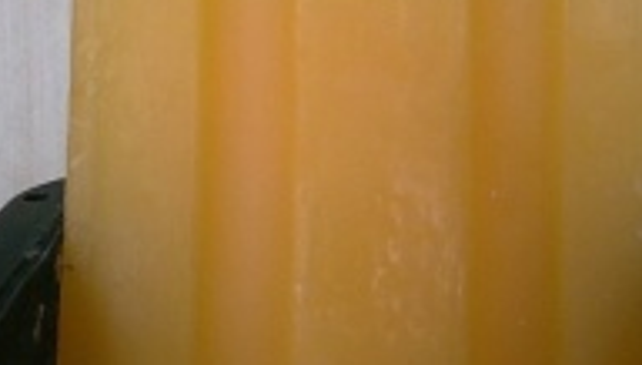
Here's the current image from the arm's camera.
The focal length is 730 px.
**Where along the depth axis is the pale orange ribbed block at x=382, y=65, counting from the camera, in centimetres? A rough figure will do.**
7

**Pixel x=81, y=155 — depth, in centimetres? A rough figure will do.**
8

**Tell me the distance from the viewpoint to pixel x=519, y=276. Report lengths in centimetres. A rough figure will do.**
8

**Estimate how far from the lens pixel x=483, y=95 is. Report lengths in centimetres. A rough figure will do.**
8

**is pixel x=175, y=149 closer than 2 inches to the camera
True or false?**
False.

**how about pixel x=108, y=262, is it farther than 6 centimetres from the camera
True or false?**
True.

